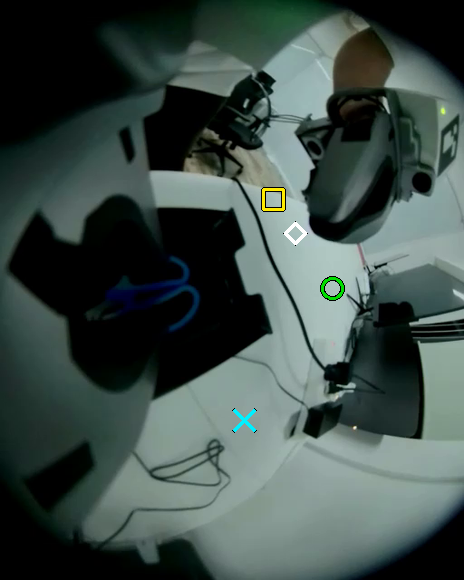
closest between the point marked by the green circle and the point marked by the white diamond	The point marked by the white diamond
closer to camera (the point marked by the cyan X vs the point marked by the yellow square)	The point marked by the cyan X
